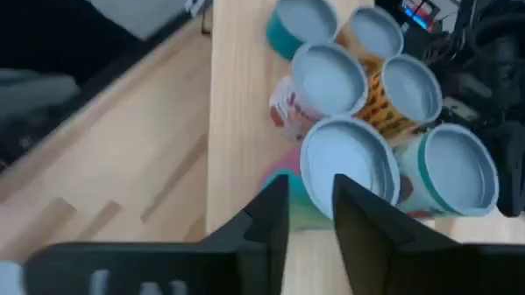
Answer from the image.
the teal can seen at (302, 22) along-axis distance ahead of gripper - 17.4 cm.
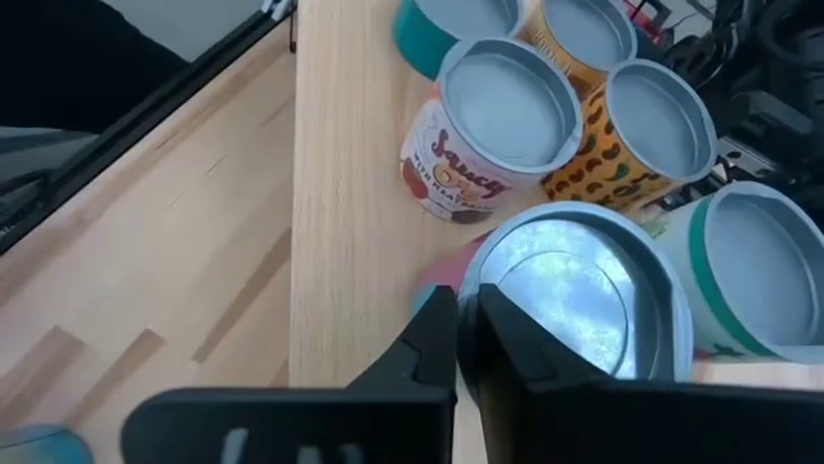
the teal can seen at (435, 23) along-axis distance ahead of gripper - 12.8 cm.
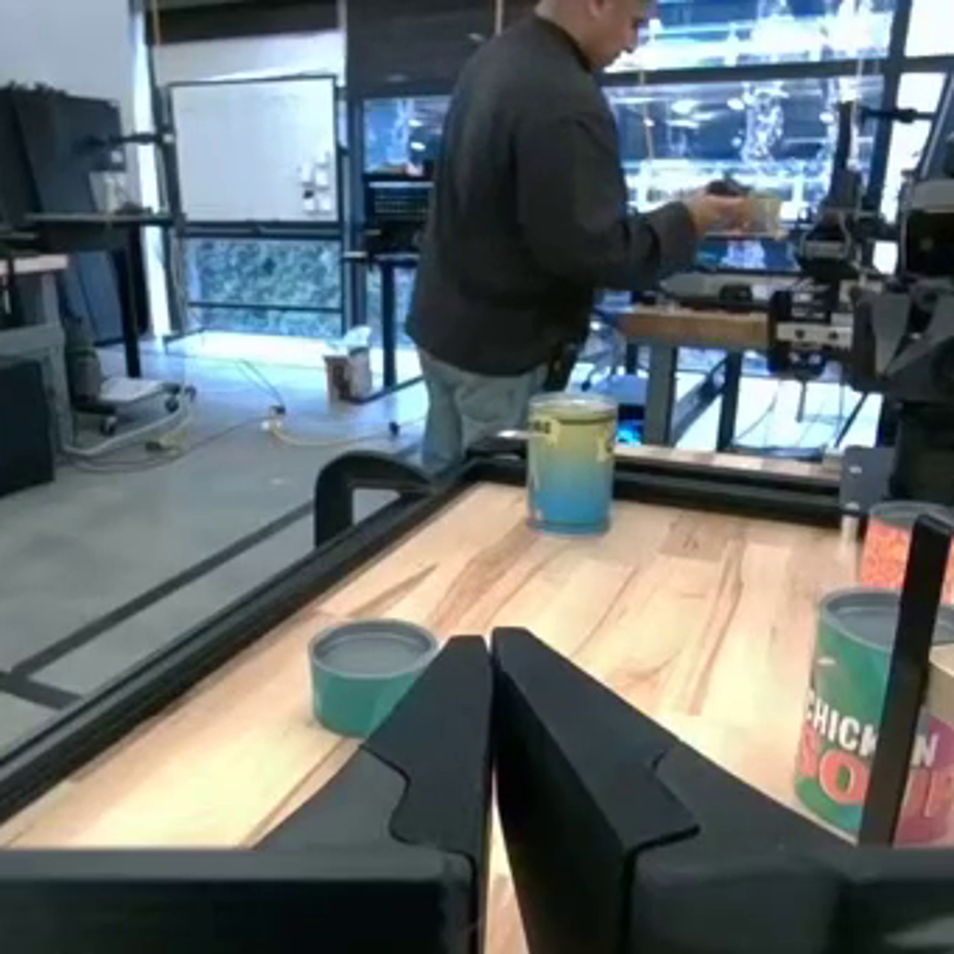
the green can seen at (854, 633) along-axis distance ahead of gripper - 22.5 cm.
